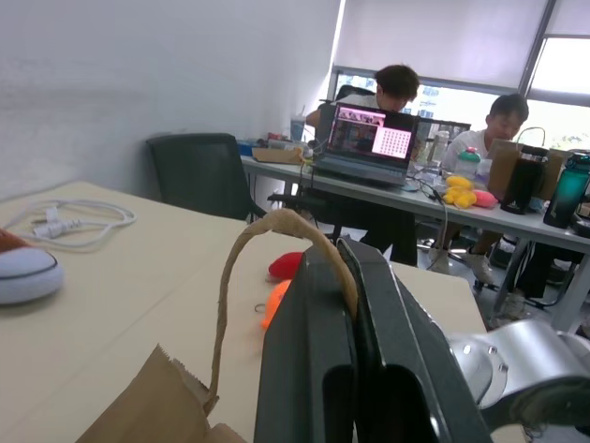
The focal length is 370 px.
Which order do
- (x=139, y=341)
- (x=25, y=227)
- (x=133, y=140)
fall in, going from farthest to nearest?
(x=133, y=140)
(x=25, y=227)
(x=139, y=341)

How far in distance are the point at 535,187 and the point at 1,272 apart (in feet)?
4.285

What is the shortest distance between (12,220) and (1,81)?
11.20 inches

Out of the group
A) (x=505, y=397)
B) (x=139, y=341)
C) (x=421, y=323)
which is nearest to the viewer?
(x=421, y=323)

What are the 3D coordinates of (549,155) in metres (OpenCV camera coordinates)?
(0.777, -0.204, 1.115)

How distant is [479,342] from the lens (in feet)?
0.794

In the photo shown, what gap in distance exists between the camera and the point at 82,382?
0.321m

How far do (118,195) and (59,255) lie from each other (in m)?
0.254

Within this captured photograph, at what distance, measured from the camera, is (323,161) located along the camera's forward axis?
1.237 meters

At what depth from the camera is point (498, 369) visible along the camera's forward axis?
226 millimetres

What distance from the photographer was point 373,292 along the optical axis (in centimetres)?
6.7

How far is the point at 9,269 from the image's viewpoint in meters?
0.372

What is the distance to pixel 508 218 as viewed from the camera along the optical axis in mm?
1062

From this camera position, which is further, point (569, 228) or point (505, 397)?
point (569, 228)

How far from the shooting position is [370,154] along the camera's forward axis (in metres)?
1.276

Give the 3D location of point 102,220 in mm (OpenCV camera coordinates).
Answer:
(-331, -2, 632)

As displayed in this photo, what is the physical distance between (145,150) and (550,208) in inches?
46.51

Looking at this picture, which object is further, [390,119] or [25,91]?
[390,119]

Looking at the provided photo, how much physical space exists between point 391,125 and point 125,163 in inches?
33.10

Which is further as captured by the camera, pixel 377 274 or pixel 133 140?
pixel 133 140

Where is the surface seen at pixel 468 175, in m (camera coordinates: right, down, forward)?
(0.640, -0.170, 1.355)

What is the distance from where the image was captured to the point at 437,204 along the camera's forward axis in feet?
3.561

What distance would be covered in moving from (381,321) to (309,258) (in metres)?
0.022
